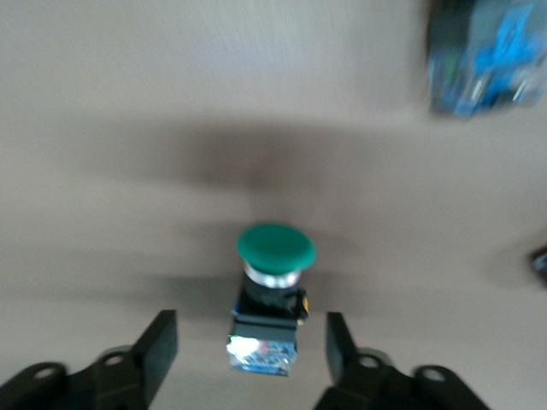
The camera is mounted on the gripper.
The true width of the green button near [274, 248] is 38 mm.
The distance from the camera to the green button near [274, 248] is 158 mm.
